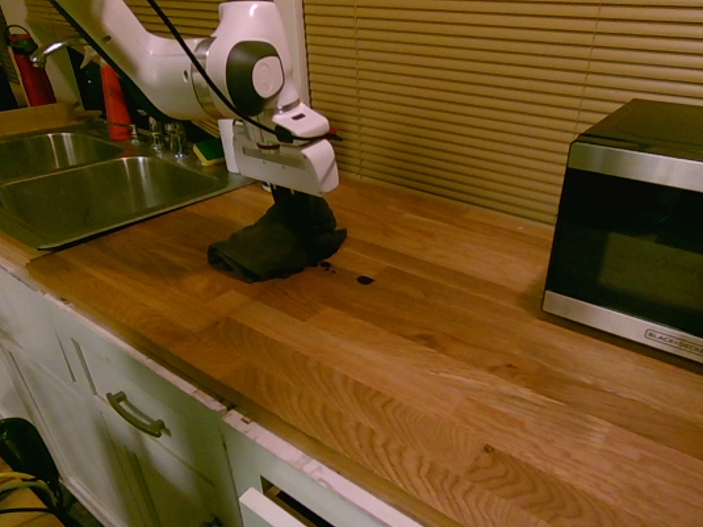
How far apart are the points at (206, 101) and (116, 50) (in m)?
0.104
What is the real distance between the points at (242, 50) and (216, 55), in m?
0.030
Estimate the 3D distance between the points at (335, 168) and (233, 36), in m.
0.211
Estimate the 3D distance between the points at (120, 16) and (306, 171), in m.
0.276
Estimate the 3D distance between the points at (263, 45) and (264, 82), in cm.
4.2
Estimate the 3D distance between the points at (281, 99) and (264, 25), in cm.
9.1
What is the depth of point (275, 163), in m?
0.770
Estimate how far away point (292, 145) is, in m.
0.711
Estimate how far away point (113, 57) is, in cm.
57.9
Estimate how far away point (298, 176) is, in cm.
74.9
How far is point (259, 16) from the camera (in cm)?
64.0
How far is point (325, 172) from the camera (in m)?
0.723
